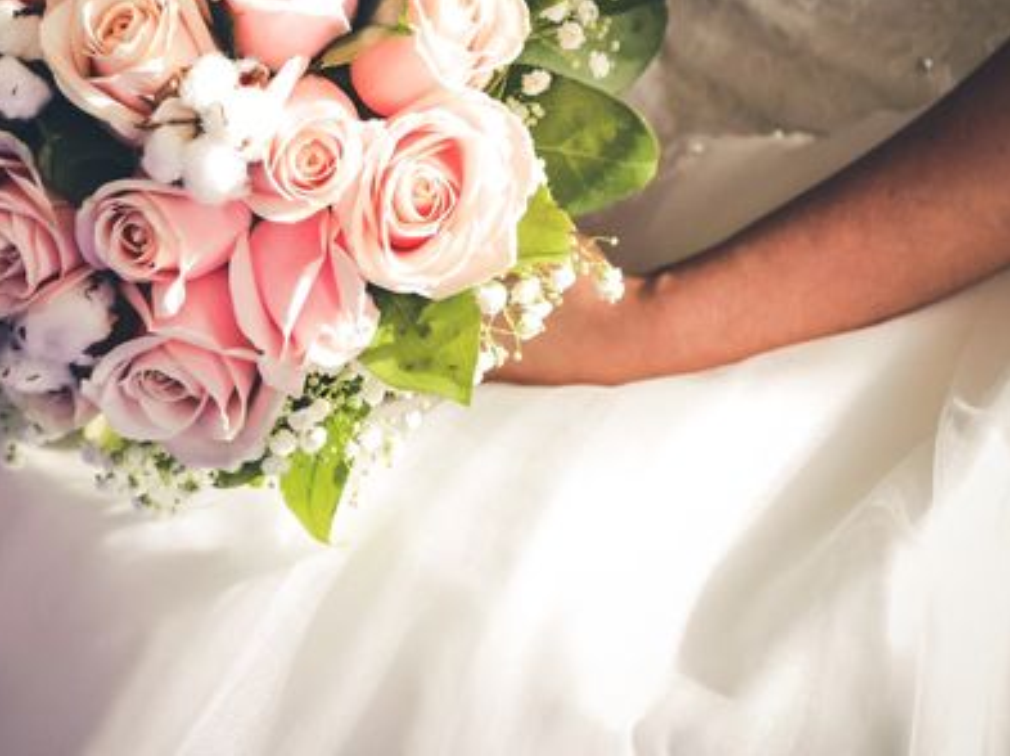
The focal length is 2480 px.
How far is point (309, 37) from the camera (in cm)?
80.5
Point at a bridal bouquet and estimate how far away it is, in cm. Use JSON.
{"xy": [255, 124], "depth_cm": 77.9}
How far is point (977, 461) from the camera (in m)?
0.851
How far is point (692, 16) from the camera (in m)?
1.087
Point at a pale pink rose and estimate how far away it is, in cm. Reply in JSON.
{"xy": [440, 196], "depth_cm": 78.9}
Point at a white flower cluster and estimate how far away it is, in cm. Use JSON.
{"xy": [214, 127], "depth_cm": 77.9}
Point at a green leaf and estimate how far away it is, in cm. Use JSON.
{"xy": [615, 45], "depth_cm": 90.9}
